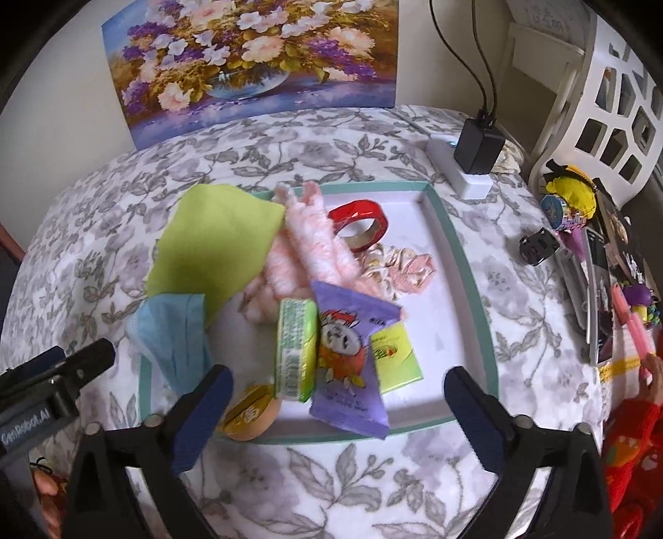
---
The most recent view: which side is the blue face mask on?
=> Left
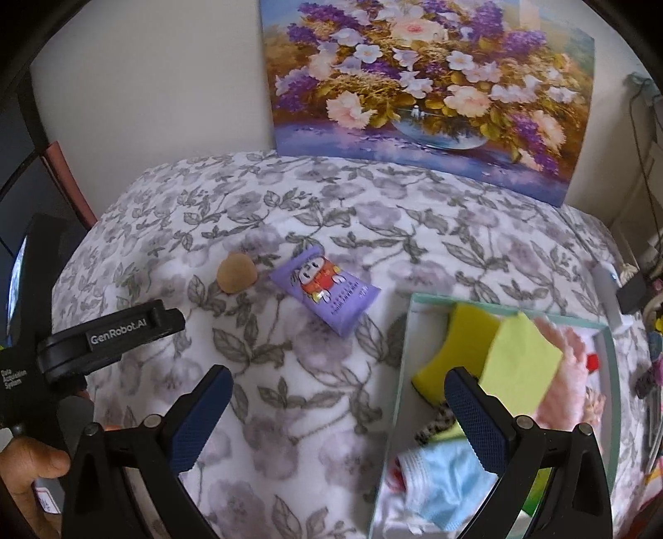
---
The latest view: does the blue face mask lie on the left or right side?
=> Right
